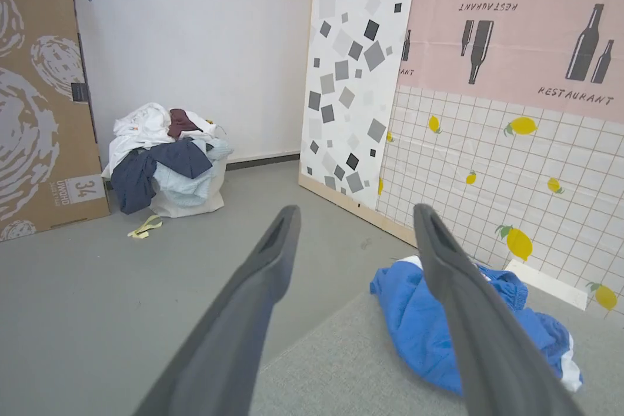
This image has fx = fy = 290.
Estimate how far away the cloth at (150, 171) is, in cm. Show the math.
Real size ≈ 35.7 cm
Edge pixels: (116, 192), (195, 145)
Apparent size = sqrt((195 - 116)^2 + (192 - 145)^2) = 92 px
Distance from the camera = focal length * real size / apparent size = 290 * 35.7 / 92 = 112.5 cm
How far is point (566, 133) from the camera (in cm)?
77.4
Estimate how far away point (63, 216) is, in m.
1.073
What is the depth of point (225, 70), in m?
1.525
